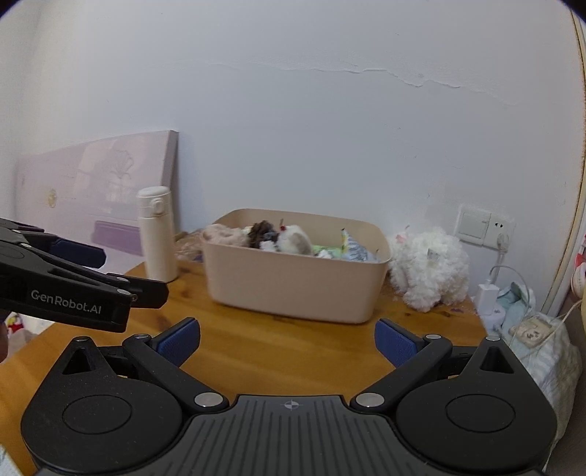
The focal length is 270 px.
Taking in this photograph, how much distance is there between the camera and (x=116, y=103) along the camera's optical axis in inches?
28.35

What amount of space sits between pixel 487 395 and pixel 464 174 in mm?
638

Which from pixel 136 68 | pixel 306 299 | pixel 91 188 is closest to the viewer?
pixel 306 299

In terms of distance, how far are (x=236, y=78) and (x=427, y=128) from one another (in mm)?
489

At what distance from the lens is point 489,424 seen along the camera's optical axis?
0.040 meters

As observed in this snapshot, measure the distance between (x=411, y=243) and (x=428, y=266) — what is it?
6.7 cm

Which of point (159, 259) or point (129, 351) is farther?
point (159, 259)

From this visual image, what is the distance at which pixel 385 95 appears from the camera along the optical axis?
517 mm

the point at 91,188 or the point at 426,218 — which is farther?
the point at 91,188

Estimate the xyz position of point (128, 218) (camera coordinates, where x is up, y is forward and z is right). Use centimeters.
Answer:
(12.3, 75.0, -50.7)

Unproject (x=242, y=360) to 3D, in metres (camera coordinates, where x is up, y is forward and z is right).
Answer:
(-0.135, 0.338, -0.062)

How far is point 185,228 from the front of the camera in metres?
0.817

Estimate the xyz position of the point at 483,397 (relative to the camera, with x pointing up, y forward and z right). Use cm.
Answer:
(-3.5, 4.9, 4.8)

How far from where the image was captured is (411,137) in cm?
53.7

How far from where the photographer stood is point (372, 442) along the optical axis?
43 mm

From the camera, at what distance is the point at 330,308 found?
1.308 ft

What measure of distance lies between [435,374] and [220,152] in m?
0.731

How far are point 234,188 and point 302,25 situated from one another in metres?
0.474

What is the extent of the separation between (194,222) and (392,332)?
2.539 feet

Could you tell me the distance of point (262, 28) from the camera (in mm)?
519

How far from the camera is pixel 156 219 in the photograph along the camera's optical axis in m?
0.431

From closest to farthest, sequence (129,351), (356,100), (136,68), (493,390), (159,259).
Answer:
(493,390), (129,351), (159,259), (356,100), (136,68)

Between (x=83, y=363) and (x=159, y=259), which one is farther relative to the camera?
(x=159, y=259)
